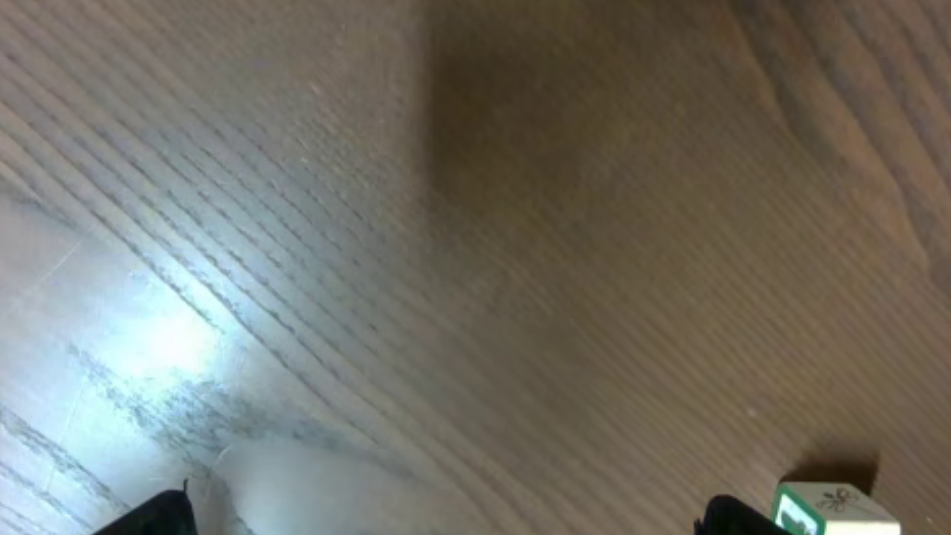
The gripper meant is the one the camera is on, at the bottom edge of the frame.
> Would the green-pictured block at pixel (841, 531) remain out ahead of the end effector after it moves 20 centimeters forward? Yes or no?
No.
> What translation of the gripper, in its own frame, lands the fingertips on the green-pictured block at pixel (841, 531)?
Right: 14.2 centimeters, then down: 10.8 centimeters, then forward: 10.4 centimeters.
